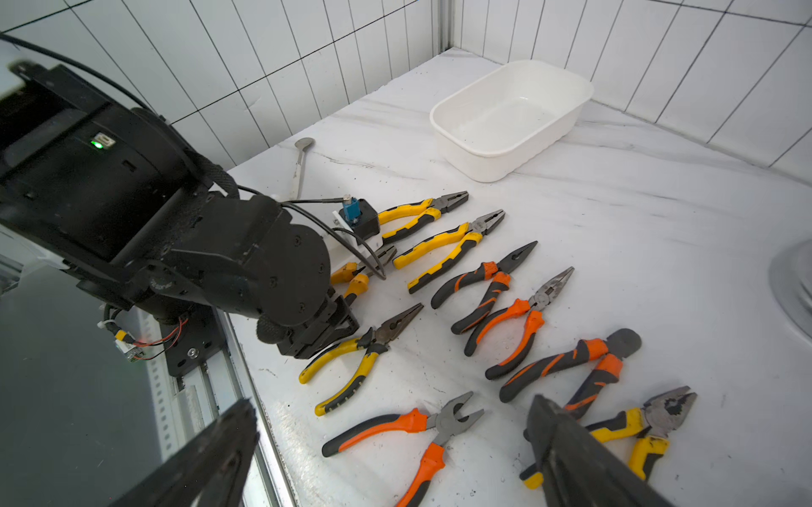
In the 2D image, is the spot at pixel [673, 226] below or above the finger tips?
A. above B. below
A
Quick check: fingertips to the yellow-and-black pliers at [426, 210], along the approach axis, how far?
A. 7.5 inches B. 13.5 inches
B
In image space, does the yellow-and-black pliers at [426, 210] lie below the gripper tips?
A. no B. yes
A
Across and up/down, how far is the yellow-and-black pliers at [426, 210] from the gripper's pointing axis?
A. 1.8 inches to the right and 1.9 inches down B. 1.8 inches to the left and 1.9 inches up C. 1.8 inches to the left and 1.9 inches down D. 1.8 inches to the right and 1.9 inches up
A
